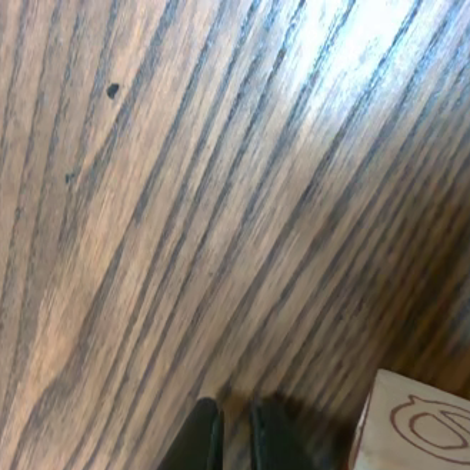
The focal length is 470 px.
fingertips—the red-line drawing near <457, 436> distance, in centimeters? 4.4
